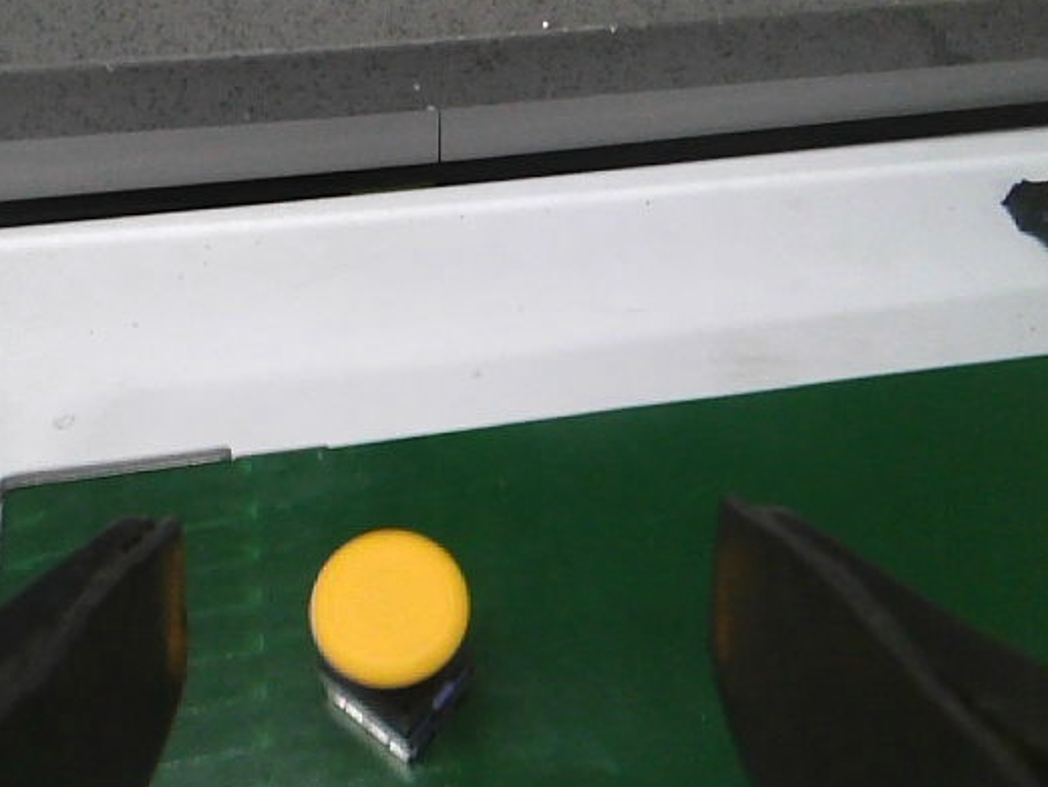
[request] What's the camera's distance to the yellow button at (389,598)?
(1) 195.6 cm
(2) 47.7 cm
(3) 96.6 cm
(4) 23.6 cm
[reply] (4) 23.6 cm
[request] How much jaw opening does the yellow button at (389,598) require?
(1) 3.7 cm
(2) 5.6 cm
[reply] (1) 3.7 cm
